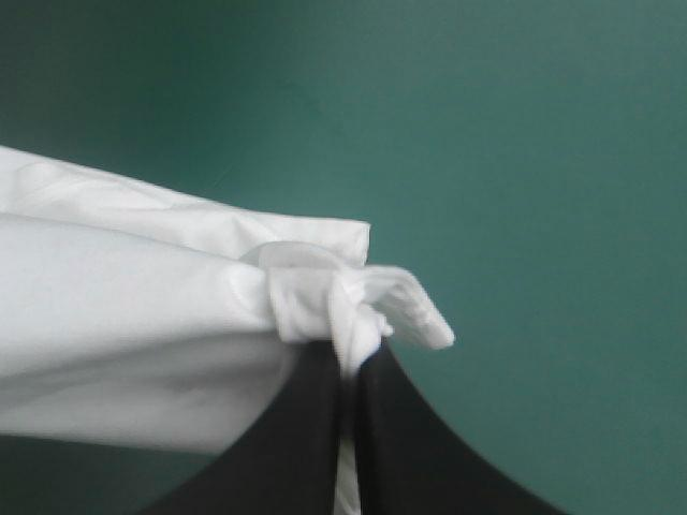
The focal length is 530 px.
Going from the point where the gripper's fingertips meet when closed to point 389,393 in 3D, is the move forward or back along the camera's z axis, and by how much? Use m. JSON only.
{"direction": "back", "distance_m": 0.031}

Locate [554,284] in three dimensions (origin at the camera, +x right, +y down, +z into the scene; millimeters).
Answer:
(122, 30, 307)

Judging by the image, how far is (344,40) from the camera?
0.343 meters

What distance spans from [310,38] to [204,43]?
0.219 feet

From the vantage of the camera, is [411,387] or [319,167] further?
[319,167]

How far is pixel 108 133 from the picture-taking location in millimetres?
311

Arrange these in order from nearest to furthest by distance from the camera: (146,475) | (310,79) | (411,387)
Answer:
(411,387)
(146,475)
(310,79)

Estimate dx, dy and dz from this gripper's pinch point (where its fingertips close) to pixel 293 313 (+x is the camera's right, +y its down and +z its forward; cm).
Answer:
(-1.2, -1.4, -0.6)

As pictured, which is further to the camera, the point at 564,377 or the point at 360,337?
the point at 564,377

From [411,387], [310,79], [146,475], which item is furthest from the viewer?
[310,79]

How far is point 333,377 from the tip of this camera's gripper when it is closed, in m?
0.026

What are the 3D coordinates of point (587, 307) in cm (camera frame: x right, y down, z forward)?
(14.0, 4.3, 30.5)

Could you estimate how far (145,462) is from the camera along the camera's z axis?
0.263 metres

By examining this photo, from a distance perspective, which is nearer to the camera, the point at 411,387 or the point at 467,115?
the point at 411,387

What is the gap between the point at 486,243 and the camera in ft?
1.021

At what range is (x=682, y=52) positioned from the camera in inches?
14.14

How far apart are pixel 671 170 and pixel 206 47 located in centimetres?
30.0

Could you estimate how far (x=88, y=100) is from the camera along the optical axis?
31.6 cm

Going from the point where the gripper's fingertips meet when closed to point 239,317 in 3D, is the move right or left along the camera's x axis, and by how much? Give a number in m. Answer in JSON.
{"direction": "left", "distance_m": 0.026}

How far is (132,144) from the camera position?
1.018 feet

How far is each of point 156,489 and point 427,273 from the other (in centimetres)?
17.8

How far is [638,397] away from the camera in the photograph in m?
0.293

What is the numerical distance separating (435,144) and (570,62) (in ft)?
0.365

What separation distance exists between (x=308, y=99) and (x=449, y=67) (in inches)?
3.70

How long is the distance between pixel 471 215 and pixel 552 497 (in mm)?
155

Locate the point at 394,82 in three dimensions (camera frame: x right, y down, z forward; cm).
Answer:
(3.3, -9.5, 33.6)

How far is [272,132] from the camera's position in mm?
320
